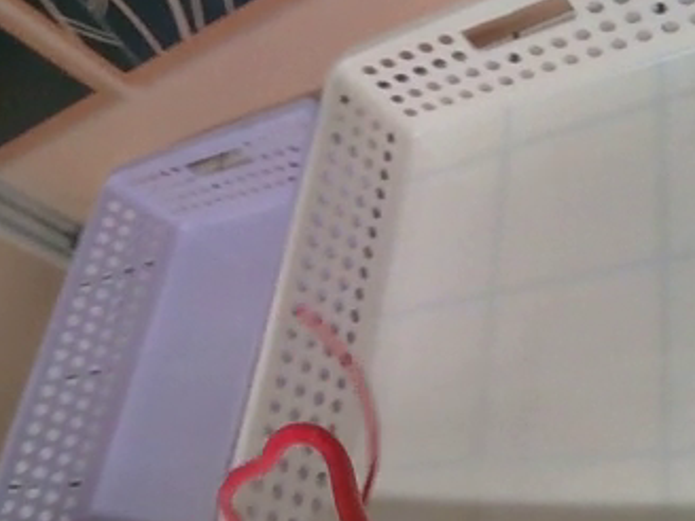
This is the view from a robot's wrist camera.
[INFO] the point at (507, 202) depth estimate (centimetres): 50
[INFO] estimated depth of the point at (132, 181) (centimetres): 69
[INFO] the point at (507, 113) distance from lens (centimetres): 53
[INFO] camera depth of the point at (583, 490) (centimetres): 39
